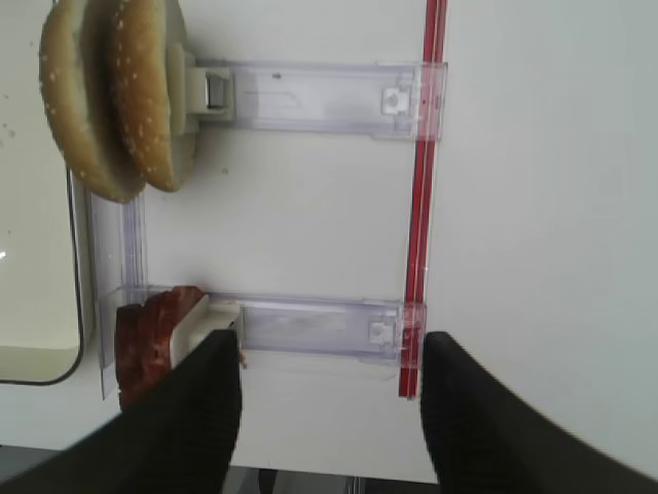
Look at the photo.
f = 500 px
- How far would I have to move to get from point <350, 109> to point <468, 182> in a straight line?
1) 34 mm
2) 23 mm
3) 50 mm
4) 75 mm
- 4)
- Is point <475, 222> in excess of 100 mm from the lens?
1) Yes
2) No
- 1)
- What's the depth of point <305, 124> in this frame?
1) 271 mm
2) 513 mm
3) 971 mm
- 1)
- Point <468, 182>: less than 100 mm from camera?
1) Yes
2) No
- 2)
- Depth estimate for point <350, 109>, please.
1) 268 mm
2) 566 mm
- 1)
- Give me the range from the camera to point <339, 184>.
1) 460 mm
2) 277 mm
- 2)
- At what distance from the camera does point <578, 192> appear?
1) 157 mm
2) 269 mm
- 2)
